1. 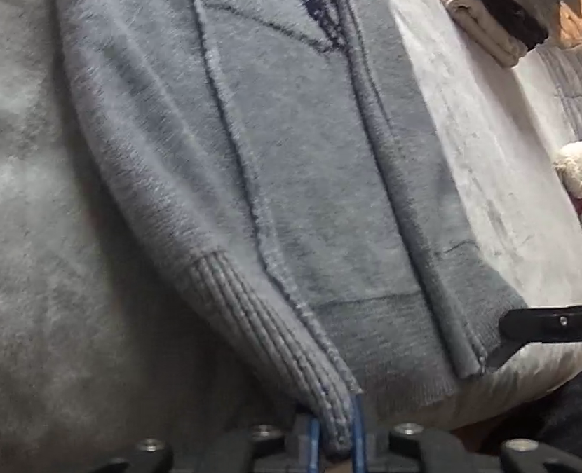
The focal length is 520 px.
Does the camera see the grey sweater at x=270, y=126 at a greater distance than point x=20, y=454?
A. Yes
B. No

A

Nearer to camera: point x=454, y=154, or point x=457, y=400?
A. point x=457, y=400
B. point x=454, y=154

A

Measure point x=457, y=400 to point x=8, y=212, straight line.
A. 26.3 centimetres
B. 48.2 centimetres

A

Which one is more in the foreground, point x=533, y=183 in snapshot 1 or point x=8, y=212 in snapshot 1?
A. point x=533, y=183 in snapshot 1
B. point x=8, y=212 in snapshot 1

B

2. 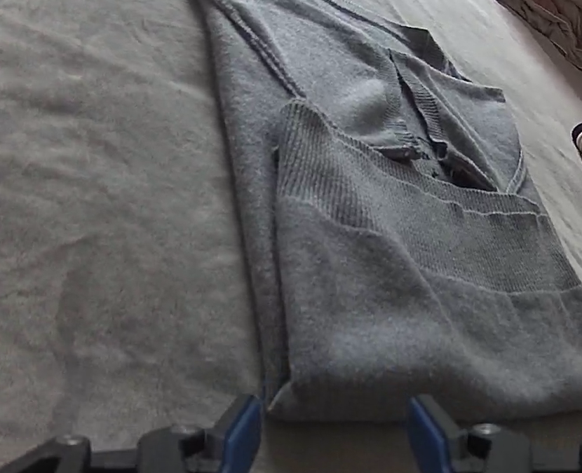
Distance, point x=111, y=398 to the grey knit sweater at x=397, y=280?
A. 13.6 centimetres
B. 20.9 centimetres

A

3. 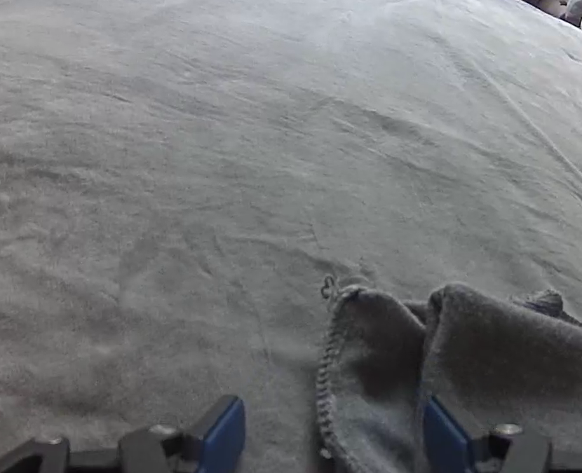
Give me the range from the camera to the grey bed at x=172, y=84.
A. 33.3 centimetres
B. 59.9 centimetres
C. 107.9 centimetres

A

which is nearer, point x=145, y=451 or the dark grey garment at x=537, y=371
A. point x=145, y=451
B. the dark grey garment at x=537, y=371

A

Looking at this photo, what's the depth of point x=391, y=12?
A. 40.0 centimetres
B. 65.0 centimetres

B

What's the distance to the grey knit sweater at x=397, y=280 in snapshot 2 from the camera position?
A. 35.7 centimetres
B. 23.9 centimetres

B

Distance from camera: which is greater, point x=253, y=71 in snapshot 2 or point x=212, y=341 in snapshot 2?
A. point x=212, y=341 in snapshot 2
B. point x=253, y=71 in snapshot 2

B

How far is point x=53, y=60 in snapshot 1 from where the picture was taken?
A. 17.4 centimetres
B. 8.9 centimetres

A

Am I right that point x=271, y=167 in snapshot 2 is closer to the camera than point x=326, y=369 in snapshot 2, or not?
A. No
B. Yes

A

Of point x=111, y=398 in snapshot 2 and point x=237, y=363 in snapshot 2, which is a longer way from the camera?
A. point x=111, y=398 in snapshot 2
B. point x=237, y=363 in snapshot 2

B

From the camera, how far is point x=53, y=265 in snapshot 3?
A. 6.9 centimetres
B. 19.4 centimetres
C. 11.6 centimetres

B

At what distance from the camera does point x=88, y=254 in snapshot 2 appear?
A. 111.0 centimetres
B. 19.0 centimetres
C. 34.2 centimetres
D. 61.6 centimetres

B

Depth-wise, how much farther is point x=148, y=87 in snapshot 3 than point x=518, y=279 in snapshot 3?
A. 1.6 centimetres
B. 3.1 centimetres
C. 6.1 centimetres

C

